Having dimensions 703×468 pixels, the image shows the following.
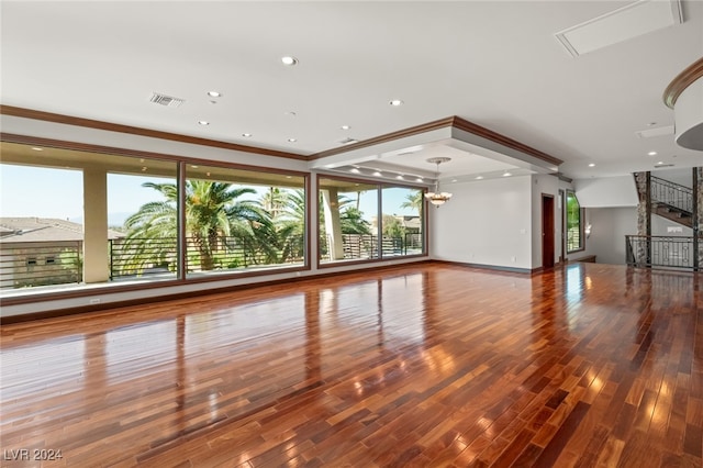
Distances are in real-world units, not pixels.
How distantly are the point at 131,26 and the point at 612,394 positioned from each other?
480cm

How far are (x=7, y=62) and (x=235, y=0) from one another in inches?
104

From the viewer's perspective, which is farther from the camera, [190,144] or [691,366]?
[190,144]

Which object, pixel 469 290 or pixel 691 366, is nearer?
pixel 691 366

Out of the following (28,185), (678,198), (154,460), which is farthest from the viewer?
(678,198)

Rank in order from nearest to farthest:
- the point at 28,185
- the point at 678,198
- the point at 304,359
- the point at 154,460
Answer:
the point at 154,460 < the point at 304,359 < the point at 28,185 < the point at 678,198

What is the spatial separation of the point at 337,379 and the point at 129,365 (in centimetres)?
206

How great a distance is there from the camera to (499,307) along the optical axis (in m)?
5.20

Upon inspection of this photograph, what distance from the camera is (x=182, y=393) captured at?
2582 mm

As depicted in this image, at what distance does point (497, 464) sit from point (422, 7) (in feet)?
9.83

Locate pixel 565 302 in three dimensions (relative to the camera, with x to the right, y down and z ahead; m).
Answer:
(3.61, 1.16, 5.44)

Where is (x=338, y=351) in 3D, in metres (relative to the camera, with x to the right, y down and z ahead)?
(-0.13, 1.24, 3.42)

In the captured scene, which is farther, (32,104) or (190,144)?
(190,144)

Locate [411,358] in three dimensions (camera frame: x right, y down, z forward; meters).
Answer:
(0.60, 1.24, 3.20)

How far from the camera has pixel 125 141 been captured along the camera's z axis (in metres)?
5.33

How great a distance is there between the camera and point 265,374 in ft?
9.55

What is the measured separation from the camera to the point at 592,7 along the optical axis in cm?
235

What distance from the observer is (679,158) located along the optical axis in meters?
7.74

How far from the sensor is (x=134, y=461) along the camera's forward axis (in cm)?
183

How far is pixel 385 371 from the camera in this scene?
2920 millimetres

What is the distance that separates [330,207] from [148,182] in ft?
13.9

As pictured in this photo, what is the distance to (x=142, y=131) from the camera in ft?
17.8

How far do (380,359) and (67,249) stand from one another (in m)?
5.85
